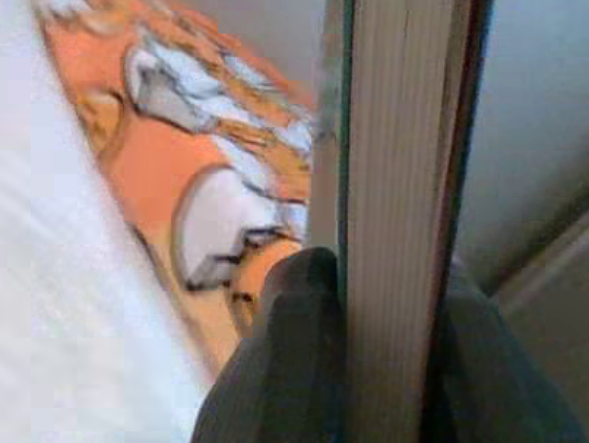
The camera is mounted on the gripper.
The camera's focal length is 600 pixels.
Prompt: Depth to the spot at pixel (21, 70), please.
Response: about 20.9 in

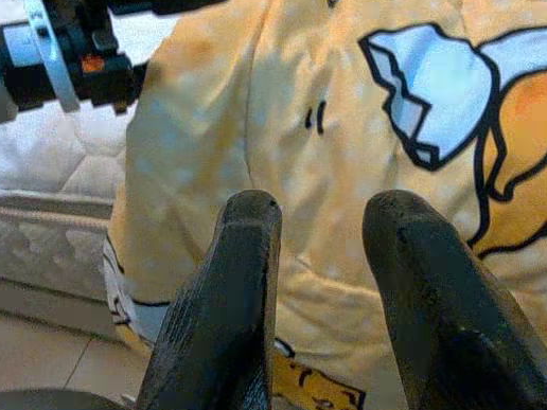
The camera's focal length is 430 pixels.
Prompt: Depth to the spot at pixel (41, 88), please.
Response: about 9.6 in

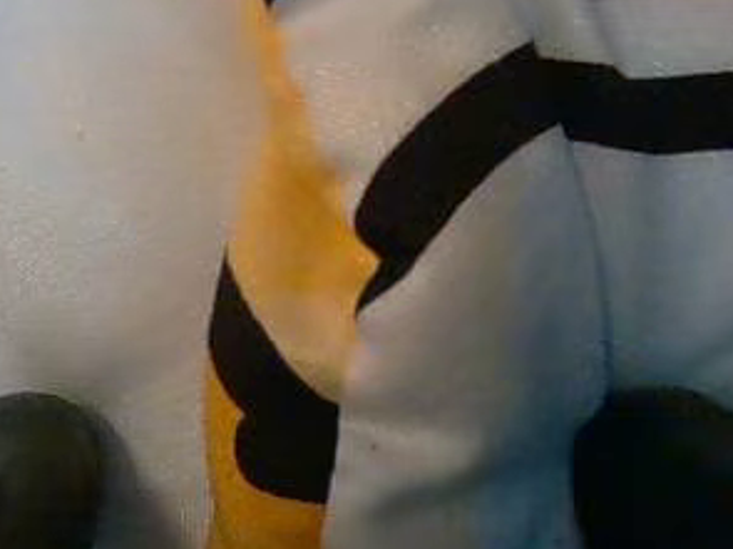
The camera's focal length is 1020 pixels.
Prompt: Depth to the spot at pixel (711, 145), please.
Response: about 3.6 in

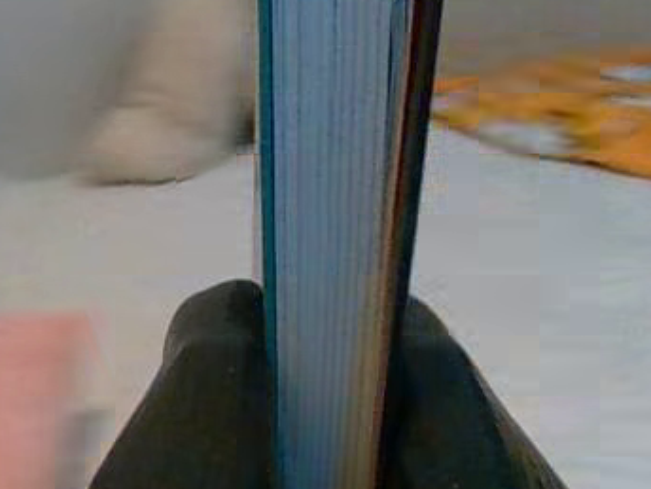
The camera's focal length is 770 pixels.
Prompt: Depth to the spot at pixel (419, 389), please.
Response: about 2.8 in

